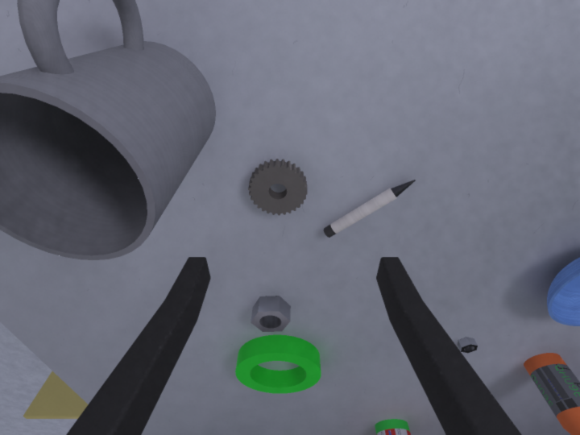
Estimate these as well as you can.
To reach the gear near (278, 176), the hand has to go left.
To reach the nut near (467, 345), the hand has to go right.
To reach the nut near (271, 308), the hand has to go left.
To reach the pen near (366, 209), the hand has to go right.
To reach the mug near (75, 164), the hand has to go left.
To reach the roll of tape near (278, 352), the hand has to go left.
